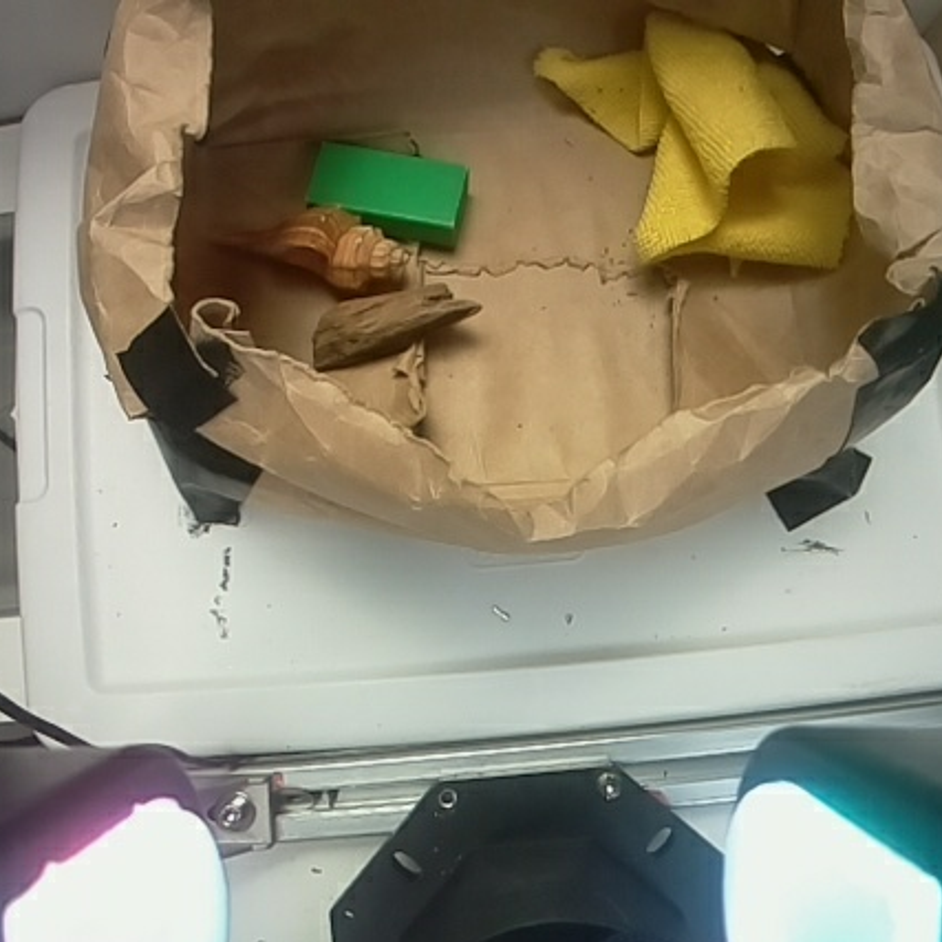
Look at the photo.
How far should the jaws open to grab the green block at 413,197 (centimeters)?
Around 3.1 cm.
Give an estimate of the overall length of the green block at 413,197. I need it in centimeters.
Around 6.4 cm.
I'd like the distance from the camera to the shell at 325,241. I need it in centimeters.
Around 27.5 cm.
